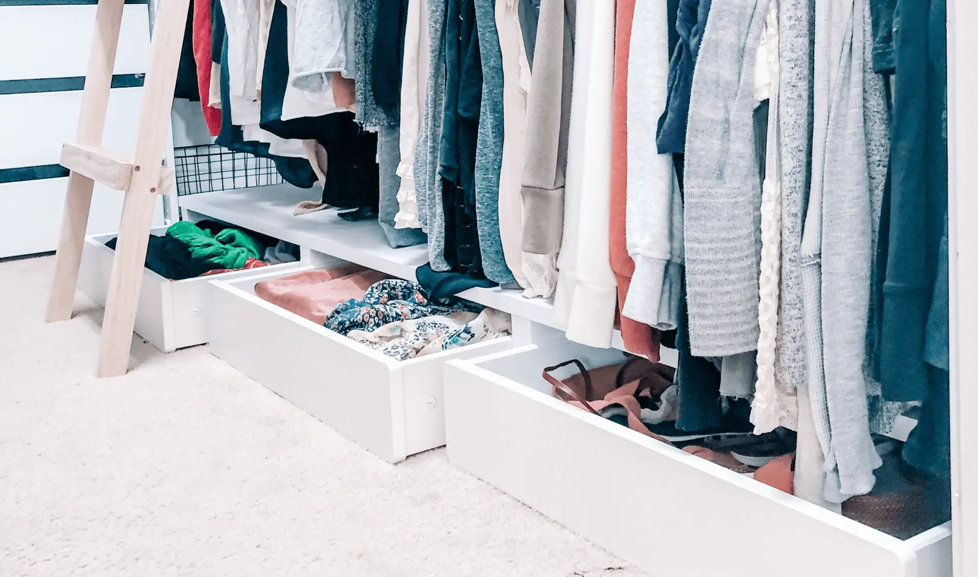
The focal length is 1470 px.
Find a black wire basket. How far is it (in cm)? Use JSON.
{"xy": [220, 170], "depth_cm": 484.0}
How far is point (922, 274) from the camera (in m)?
2.438
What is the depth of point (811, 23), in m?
2.549
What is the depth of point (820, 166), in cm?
251.0
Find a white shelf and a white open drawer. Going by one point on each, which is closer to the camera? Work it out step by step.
White shelf: pixel (357, 243), depth ~ 378.2 cm
White open drawer: pixel (333, 372), depth ~ 330.3 cm
Depths: 330.3 < 378.2
Closer: white open drawer
